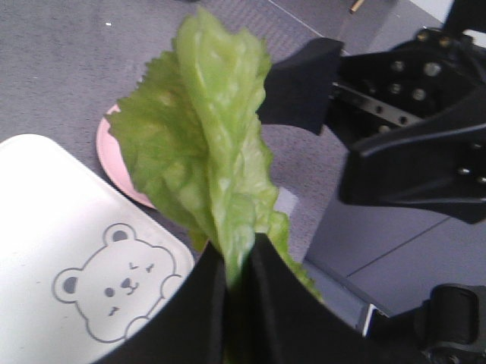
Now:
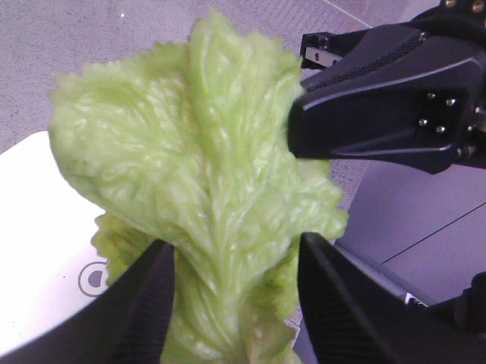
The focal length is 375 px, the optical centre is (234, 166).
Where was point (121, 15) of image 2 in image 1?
[107, 24]
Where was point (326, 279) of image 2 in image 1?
on the gripper
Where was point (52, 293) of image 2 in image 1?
[29, 298]
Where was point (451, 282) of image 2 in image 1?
[409, 297]
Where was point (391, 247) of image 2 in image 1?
[354, 262]
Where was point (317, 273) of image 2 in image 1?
on the gripper
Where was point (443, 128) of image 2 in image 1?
moved
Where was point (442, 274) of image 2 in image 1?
[401, 290]
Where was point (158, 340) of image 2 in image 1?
on the gripper
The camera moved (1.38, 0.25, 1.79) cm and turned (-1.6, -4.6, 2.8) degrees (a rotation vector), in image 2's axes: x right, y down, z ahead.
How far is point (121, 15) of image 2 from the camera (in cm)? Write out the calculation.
Same point in image 1: (107, 24)
Lens distortion: small
With the camera's turn undone = (107, 24) rotated by (1.6, 4.6, -2.8) degrees = (132, 21)
Parallax in x = 132 - 121 = 11 px
Pixels from centre = 132 - 234 = -102 px
Depth = (focal length * move right - pixels from centre * move ahead) / parallax = (375 * 1.38 - (-102) * 1.79) / 11 = (517.5 - (-182.58)) / 11 = 700.08 / 11 = 63.6 cm
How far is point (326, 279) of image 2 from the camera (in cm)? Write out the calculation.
Same point in image 1: it moves with the camera, so can't triangulate
Depth by eye ≈ 9.6 cm
